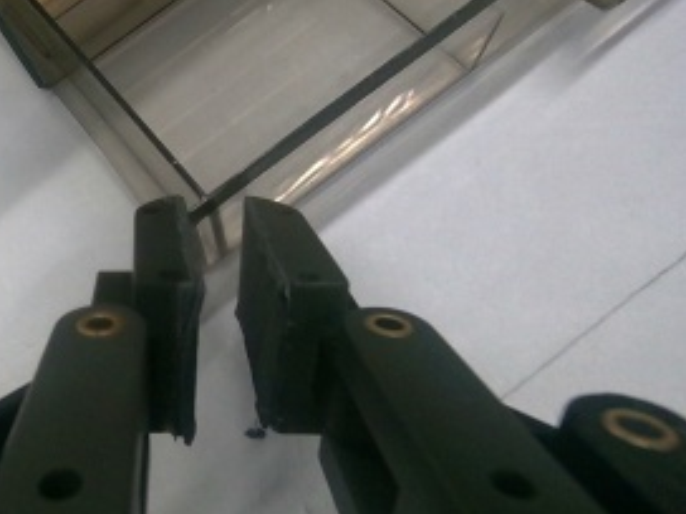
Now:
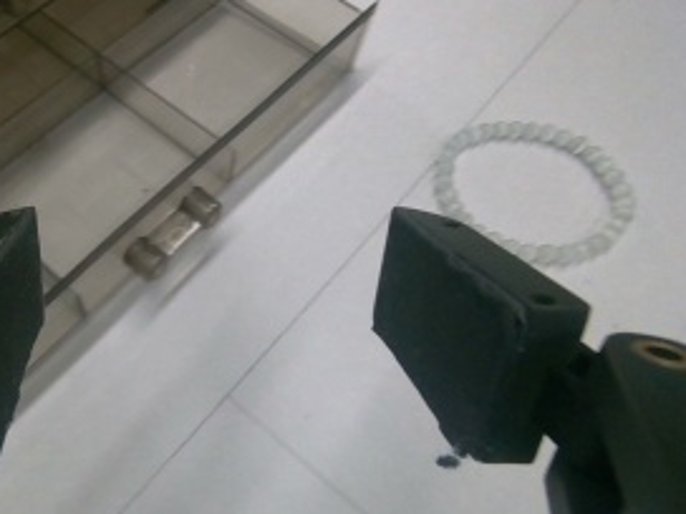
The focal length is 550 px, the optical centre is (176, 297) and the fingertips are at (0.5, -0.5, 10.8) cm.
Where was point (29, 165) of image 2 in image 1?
out of view
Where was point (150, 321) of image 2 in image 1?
[572, 81]
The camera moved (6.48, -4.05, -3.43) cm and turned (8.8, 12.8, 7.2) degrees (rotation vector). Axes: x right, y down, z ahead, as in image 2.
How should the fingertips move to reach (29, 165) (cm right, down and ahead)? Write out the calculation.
In image 1: out of view, so can't triangulate
Estimated depth ≈ 20.3 cm
Right of the camera = (x - centre x) · depth / focal length = (29 - 176) · 20.3 / 550 = -5.4 cm
Down from the camera = (y - centre y) · depth / focal length = (165 - 297) · 20.3 / 550 = -4.9 cm
Offset = (right, down, depth) - fingertips = (-5.4, -4.9, 20.3) - (0.5, -0.5, 10.8) = (-5.9, -4.4, 9.5) cm
Between the fingers? no
